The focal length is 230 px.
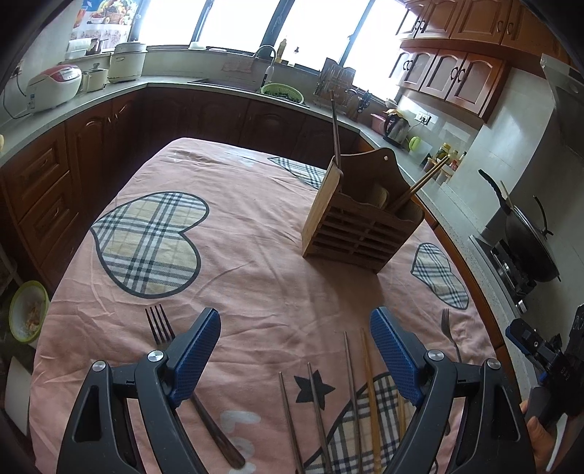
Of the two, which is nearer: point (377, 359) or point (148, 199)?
point (377, 359)

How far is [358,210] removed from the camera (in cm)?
30.0

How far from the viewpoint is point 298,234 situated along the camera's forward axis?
39.2 centimetres

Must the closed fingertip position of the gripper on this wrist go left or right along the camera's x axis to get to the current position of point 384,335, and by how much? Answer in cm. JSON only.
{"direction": "right", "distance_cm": 4.4}

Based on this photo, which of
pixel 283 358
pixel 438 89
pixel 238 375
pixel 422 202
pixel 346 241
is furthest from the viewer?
pixel 438 89

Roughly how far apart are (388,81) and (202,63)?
1.795m

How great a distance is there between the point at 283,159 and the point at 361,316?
0.489 m

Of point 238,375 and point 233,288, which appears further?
point 233,288

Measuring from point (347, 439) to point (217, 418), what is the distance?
138 millimetres

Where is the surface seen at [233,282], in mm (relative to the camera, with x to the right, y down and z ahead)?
(-77, 42, 278)

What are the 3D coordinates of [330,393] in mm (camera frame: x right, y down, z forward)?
(41, 161, 212)

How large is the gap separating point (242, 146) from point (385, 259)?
1.377m

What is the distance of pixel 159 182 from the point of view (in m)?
0.368

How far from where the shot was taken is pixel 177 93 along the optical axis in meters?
1.066

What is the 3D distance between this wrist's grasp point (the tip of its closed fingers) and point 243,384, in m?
0.130

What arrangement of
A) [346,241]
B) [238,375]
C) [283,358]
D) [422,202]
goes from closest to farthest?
[238,375] → [283,358] → [346,241] → [422,202]

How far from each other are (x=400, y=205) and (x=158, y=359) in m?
0.354

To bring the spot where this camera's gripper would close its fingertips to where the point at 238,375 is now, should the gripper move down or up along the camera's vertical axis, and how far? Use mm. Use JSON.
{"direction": "down", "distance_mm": 94}

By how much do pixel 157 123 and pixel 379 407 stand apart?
1788 millimetres

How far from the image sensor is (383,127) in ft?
5.124

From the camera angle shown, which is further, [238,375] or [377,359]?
[377,359]

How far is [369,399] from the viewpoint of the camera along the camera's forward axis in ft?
0.698

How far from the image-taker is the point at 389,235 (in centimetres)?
33.2

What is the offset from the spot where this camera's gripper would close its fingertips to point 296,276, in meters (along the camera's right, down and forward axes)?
(0.004, 0.004, 0.190)

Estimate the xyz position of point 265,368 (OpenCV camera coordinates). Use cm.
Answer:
(-3.0, 12.6, 21.5)

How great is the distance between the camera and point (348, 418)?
7.61 inches

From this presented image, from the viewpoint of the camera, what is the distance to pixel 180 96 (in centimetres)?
108.1
